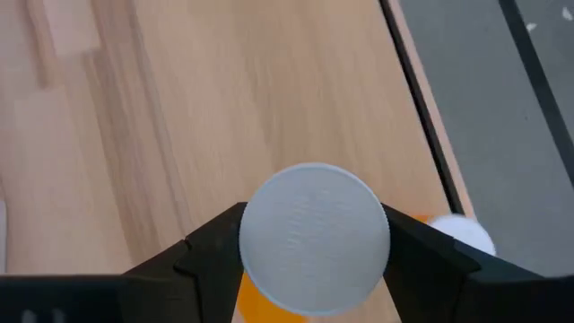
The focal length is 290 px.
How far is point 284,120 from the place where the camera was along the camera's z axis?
233mm

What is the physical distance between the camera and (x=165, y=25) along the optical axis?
9.23 inches

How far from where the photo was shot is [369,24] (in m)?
0.24

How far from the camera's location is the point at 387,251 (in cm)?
8.7

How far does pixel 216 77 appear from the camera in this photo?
23.3 centimetres

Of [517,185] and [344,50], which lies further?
[517,185]

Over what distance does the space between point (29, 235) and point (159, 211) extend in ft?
0.38

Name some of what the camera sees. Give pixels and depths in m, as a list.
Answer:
- white-capped bottle (314, 240): 0.087 m

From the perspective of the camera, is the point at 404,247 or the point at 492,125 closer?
the point at 404,247

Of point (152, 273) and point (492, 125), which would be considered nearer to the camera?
point (152, 273)

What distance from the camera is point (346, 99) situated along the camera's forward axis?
0.777 ft

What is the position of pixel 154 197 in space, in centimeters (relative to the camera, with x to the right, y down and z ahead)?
(-11.8, 3.1, 26.5)

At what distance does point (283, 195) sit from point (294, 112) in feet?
0.51

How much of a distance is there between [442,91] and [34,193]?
1.32m

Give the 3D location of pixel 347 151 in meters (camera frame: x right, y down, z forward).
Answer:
(0.051, -0.010, 0.233)

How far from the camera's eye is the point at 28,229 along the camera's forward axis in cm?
25.7

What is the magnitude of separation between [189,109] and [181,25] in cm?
7.0

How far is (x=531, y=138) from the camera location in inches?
47.36
